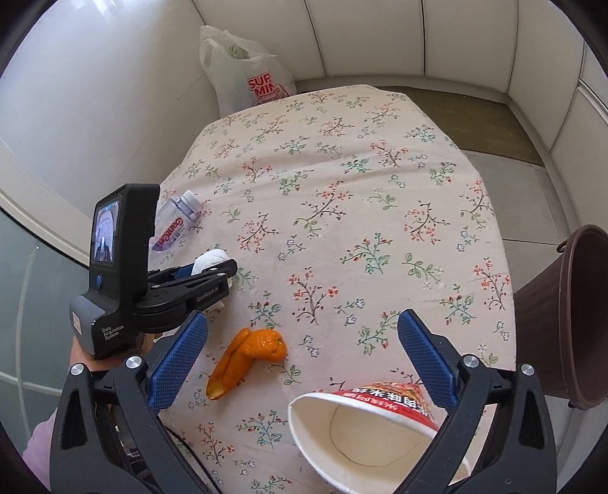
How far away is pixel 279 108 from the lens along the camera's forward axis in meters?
0.411

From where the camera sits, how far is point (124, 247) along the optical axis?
11.4 cm

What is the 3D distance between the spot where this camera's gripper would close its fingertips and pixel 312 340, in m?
0.103

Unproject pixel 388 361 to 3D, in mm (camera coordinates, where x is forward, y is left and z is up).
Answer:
(190, -78, -105)

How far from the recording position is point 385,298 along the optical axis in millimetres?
216

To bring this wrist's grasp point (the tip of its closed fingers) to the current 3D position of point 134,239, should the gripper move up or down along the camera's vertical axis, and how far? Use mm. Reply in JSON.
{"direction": "up", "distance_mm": 42}

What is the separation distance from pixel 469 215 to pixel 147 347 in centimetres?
33.6

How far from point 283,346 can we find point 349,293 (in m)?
0.082

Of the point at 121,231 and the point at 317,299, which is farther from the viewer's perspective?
the point at 317,299

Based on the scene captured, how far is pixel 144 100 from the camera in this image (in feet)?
1.469

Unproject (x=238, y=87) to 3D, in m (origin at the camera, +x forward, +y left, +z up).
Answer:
(0.651, 0.226, 0.554)

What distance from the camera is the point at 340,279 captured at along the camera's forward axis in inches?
9.30

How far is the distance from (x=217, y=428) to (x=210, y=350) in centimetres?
9.7

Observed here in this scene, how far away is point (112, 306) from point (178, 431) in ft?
0.730

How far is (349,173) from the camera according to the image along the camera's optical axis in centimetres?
28.9

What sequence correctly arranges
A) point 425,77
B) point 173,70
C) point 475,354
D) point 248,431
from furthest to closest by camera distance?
point 425,77 > point 173,70 > point 248,431 > point 475,354

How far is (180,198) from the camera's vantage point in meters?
0.304

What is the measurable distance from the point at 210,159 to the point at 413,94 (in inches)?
33.10

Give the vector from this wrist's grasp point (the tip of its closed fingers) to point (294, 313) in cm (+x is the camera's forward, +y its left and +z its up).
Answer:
(10.5, 1.1, -3.0)

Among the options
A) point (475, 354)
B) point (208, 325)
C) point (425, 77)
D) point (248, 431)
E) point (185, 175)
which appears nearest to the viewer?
point (475, 354)

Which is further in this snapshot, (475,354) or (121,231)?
(475,354)

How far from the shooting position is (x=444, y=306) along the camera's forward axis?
0.196 metres

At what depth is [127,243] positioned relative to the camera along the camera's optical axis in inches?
4.59

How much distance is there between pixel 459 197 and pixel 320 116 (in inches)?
10.43

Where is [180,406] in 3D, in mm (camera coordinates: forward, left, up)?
(213, 154, -197)

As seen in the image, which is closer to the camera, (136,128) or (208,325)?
(208,325)

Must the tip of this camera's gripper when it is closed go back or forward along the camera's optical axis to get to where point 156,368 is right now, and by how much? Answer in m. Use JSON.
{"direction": "back", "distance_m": 0.066}
